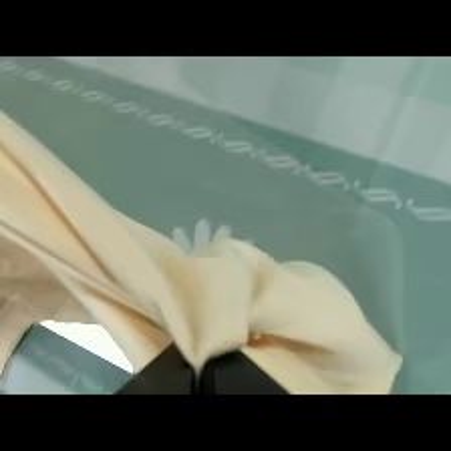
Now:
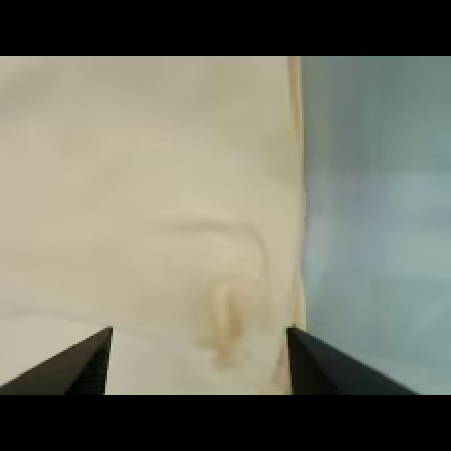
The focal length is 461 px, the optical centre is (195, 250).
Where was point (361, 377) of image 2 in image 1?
on the gripper
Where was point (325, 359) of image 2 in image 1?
on the gripper
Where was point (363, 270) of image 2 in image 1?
out of view
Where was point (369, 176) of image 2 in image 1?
out of view
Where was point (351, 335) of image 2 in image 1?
out of view
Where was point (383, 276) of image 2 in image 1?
out of view
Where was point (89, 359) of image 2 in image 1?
on the gripper
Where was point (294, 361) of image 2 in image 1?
on the gripper
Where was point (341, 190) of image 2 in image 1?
out of view
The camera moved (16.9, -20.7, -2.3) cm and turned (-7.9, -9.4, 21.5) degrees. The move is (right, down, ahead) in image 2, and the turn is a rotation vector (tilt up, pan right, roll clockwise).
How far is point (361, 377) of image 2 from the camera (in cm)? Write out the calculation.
In image 1: it moves with the camera, so can't triangulate
Depth ≈ 14.3 cm
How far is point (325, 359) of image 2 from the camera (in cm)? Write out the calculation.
In image 1: it moves with the camera, so can't triangulate
Depth ≈ 15.9 cm
